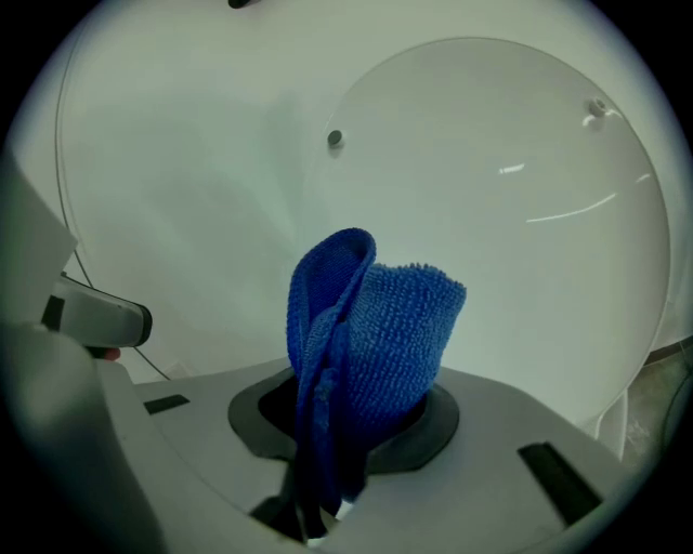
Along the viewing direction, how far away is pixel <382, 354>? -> 1.9 inches
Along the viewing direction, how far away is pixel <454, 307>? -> 1.9 inches
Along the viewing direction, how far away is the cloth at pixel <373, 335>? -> 2.0 inches
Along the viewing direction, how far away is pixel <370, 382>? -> 1.9 inches
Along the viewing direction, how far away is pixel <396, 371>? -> 1.8 inches
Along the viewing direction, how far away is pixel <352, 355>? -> 2.1 inches
